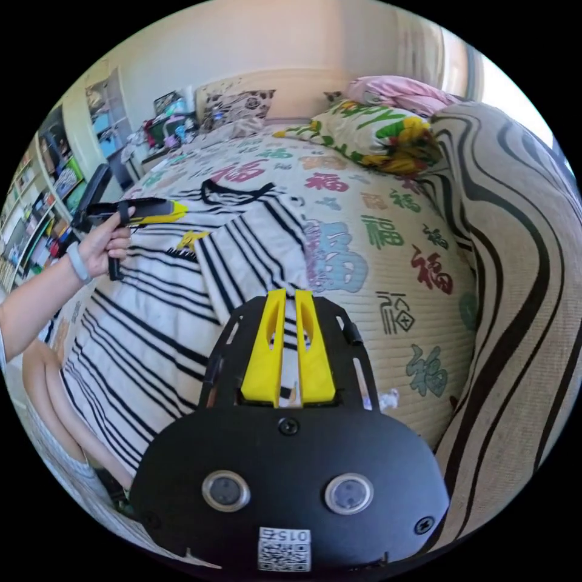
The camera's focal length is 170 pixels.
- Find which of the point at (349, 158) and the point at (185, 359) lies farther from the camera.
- The point at (349, 158), it's more distant.
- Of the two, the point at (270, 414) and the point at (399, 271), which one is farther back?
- The more distant is the point at (399, 271).
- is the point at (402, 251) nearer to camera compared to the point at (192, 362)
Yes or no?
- no
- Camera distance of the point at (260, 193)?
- That's 33.0 cm.
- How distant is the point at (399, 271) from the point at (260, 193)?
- That's roughly 31.8 cm.
